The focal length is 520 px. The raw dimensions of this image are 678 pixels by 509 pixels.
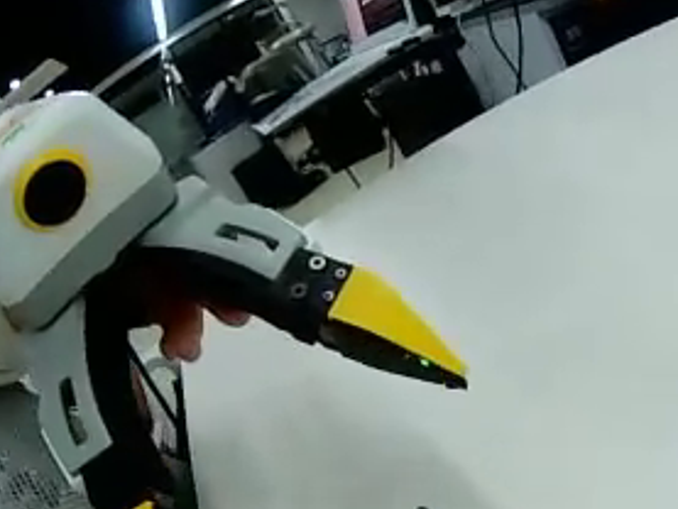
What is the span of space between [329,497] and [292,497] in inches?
0.86

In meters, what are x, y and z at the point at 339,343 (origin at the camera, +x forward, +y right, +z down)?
(0.164, 0.000, 0.028)

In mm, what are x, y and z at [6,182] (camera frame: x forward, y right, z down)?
(135, -102, -26)

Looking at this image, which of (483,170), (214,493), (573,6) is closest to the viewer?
(214,493)

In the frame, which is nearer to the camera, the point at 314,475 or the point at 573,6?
the point at 314,475

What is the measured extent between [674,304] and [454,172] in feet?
0.960

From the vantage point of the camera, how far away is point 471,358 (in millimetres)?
233

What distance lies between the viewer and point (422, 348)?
0.151 m

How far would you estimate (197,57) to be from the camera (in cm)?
379.4

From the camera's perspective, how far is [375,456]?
212mm

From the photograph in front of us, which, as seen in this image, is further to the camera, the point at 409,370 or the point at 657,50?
the point at 657,50

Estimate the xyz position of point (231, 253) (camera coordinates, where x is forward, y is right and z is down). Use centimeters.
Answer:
(17.9, -3.8, -0.1)

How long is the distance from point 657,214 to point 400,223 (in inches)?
8.40

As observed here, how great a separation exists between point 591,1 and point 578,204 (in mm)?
1785

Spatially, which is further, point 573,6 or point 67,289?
point 573,6

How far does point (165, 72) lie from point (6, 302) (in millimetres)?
4457

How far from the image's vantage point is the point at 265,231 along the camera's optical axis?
18.3cm

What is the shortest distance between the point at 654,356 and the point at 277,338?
10.01 inches

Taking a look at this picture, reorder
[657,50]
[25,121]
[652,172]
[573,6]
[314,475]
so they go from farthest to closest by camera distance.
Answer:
[573,6] → [657,50] → [652,172] → [314,475] → [25,121]

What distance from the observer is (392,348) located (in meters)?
0.154

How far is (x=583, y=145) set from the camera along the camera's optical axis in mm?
376

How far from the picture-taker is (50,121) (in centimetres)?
14.1

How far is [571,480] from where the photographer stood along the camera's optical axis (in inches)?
5.84
